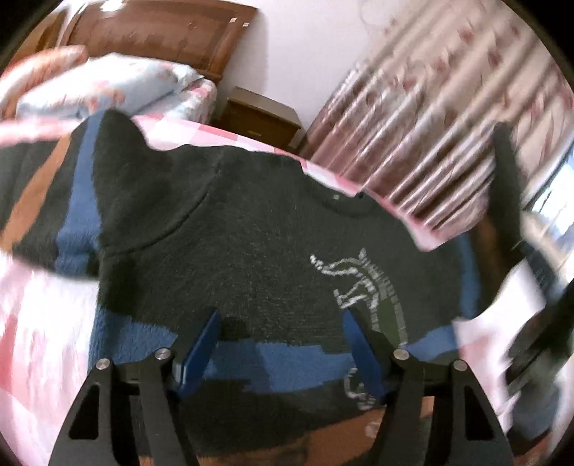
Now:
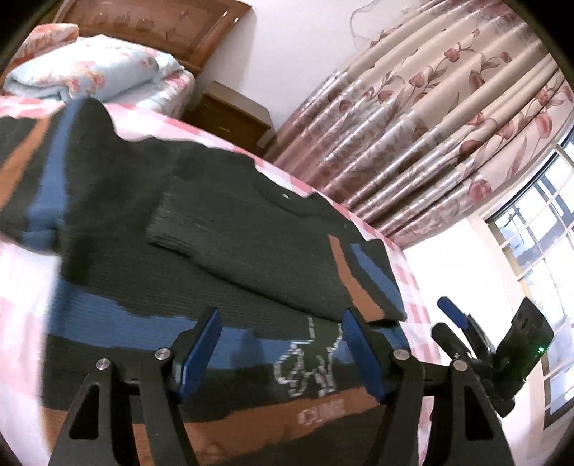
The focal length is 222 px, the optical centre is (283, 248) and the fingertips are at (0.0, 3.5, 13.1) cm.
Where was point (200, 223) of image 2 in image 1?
[251, 234]
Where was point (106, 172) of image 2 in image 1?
[140, 186]
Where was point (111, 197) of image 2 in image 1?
[148, 212]
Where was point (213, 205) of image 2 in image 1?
[264, 213]
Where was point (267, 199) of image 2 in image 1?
[318, 202]
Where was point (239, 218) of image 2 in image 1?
[293, 224]
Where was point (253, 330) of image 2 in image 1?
[320, 345]
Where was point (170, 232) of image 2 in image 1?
[219, 247]
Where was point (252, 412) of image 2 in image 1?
[328, 430]
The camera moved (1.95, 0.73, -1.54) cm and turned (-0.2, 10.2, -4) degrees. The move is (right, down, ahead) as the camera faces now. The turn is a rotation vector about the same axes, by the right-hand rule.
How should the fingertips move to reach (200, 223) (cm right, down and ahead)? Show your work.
Same point in image 1: (251, 234)
Lens distortion: too large to triangulate
Depth ≈ 20.0 cm
Right of the camera ≈ -7.9 cm
Down from the camera ≈ -2.3 cm
Offset = (right, down, depth) - fingertips = (-7.9, -2.3, 20.0) - (0.0, 3.5, 13.1) = (-7.9, -5.8, 6.9) cm
Is that point where the fingertips would close? no
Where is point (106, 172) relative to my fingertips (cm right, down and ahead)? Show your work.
Same point in image 1: (140, 186)
Lens distortion: too large to triangulate
Depth ≈ 14.1 cm
Right of the camera ≈ -15.7 cm
Down from the camera ≈ -6.7 cm
Offset = (right, down, depth) - fingertips = (-15.7, -6.7, 14.1) - (0.0, 3.5, 13.1) = (-15.7, -10.2, 1.0) cm
Is that point where the fingertips would close? no
